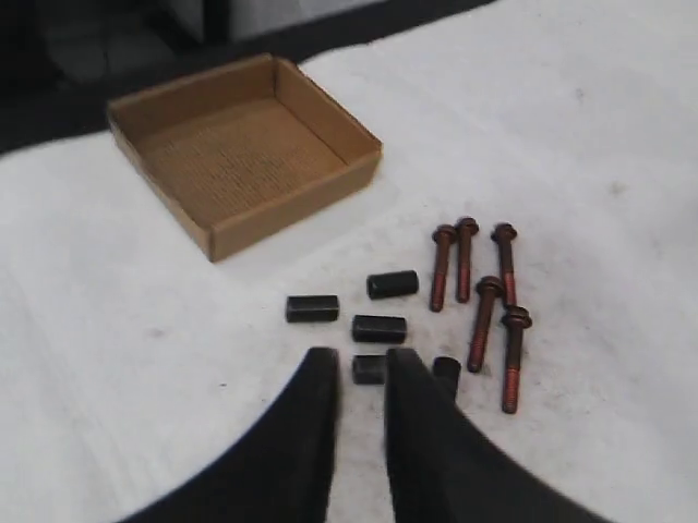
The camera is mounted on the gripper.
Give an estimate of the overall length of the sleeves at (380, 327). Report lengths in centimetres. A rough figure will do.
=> I'd put the sleeves at (380, 327) at 4 cm.
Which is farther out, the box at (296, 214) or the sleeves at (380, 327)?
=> That would be the box.
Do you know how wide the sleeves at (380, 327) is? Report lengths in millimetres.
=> That'd be about 17 mm.
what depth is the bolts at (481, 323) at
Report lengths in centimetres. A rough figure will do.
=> Estimated at 37 cm.
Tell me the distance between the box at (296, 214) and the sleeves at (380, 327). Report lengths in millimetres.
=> Just about 112 mm.
